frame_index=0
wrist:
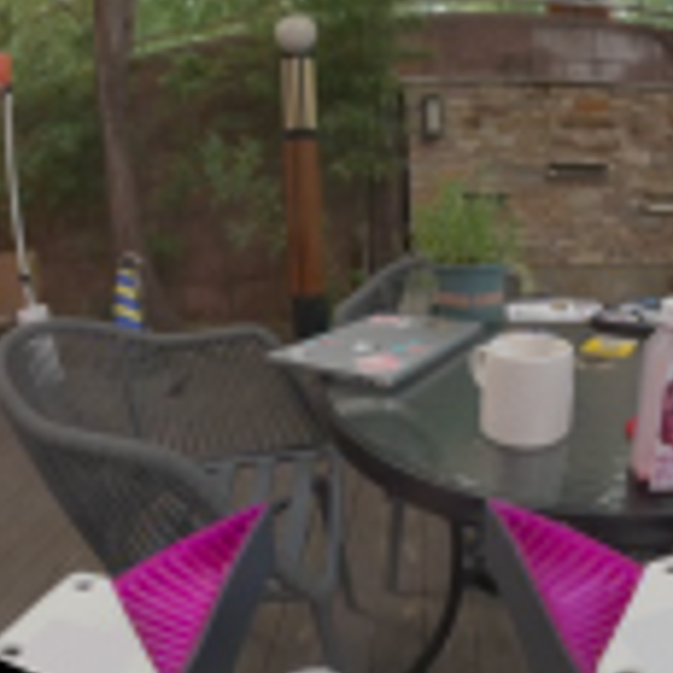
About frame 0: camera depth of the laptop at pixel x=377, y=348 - 0.78 m
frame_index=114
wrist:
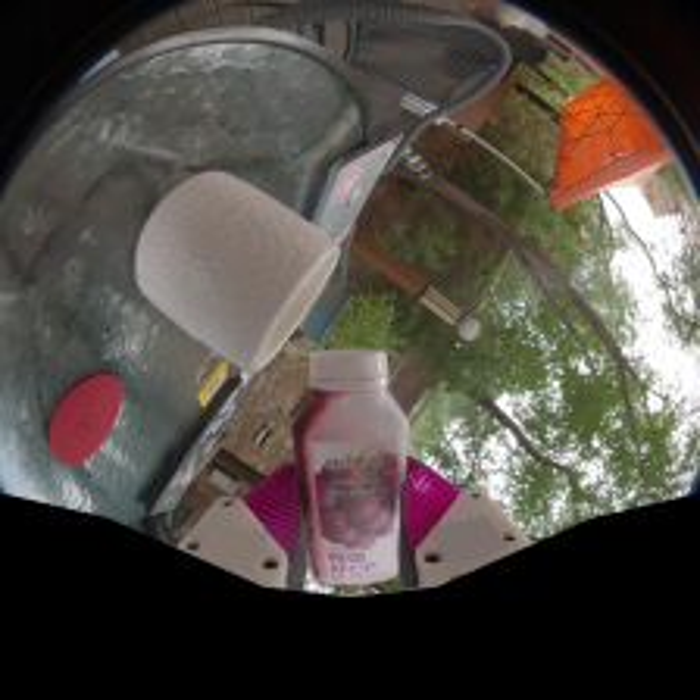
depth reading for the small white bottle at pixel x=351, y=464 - 0.11 m
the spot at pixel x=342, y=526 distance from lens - 0.11 m
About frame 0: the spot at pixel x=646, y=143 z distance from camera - 2.95 m
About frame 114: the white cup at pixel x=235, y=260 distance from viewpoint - 0.11 m
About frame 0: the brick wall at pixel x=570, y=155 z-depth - 3.09 m
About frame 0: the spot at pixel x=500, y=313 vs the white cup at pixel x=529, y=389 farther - the spot at pixel x=500, y=313
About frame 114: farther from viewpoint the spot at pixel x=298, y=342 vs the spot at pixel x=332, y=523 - the spot at pixel x=298, y=342
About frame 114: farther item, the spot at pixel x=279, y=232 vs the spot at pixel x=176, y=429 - the spot at pixel x=176, y=429
